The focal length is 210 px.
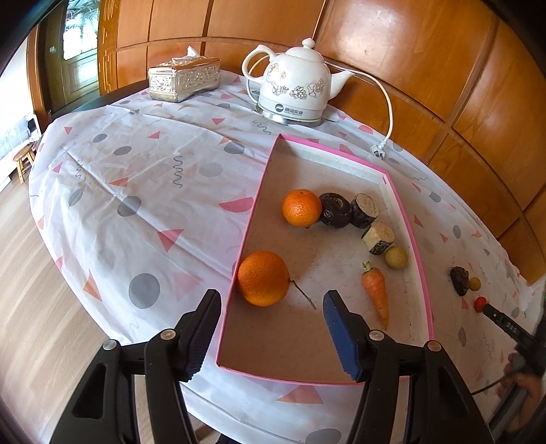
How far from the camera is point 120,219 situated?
0.176 metres

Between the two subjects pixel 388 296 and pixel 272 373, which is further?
pixel 388 296

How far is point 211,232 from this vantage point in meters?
0.192

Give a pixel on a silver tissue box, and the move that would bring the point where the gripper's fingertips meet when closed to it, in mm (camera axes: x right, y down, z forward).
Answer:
(184, 79), offset (-201, -402, 220)

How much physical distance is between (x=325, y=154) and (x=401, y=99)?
1.004 ft

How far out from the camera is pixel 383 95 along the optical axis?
0.361 m

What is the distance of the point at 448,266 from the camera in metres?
0.254

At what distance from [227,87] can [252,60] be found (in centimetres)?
11.1

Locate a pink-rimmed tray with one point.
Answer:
[254, 219]

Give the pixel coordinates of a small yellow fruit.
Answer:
(396, 256)

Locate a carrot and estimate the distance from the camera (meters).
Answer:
(377,290), 0.173 meters

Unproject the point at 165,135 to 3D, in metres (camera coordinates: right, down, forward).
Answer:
(-0.175, -0.169, 0.285)

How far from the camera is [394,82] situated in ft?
1.057

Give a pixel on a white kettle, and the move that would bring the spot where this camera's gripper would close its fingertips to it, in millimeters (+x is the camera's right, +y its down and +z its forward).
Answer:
(293, 92), offset (41, -309, 194)

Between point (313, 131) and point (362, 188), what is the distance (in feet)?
0.510

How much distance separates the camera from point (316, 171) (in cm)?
28.7

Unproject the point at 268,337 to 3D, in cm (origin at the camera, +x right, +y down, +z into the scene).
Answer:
(-0.2, 7.5, 14.6)

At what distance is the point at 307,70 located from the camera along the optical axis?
297 mm

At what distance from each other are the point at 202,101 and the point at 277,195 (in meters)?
0.344

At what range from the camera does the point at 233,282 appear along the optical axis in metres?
0.135

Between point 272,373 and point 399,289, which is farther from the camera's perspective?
point 399,289

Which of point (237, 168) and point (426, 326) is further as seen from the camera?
point (237, 168)
